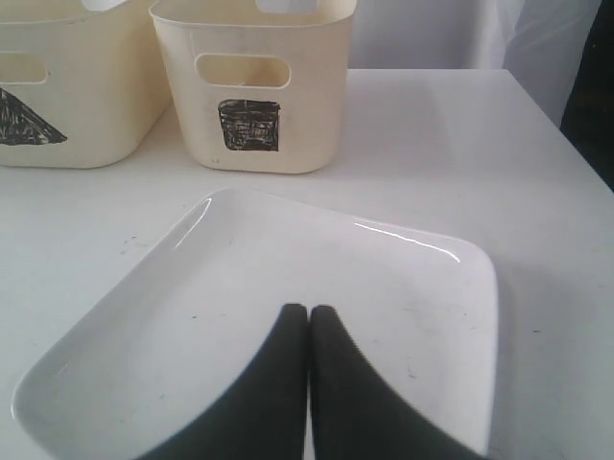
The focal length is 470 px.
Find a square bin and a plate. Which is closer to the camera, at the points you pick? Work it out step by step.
Square bin: at (255, 96), depth ≈ 40.8 cm
Plate: at (288, 287), depth ≈ 34.6 cm
Comparison: 34.6 < 40.8
Answer: plate
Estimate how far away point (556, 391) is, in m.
0.281
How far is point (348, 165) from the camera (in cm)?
49.2
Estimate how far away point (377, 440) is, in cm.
6.1
